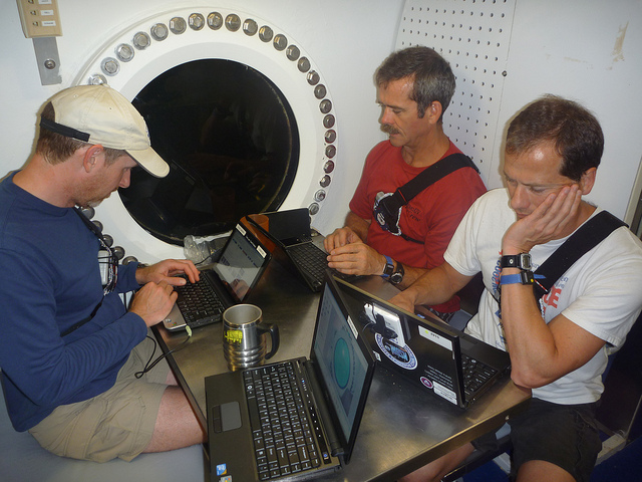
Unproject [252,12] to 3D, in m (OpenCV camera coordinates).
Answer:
(-0.30, -0.98, 2.07)

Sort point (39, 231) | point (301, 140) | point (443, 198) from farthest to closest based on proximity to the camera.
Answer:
point (301, 140), point (443, 198), point (39, 231)

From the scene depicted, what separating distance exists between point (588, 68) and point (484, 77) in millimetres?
479

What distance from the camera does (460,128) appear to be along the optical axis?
2.24 m

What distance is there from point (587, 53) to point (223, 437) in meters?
1.66

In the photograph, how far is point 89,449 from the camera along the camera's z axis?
1408mm

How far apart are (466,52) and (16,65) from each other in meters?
1.77

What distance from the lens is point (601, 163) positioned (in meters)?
1.65

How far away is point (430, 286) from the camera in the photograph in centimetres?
186

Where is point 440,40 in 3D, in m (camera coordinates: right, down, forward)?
(0.56, -0.93, 2.24)

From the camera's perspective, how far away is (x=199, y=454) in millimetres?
1483

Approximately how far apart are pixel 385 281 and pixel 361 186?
706 mm

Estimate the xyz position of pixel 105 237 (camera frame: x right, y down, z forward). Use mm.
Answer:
(-891, -15, 1990)

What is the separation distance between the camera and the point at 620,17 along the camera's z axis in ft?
4.99

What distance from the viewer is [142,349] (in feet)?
5.84

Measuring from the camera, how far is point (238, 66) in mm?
2125

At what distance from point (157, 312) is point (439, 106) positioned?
1.43 m

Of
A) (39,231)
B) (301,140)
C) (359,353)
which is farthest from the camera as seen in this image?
(301,140)

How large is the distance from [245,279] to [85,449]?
716mm

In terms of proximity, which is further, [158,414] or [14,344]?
[158,414]

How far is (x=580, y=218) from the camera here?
1.51 metres

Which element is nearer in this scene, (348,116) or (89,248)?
(89,248)

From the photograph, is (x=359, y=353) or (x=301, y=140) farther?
(x=301, y=140)
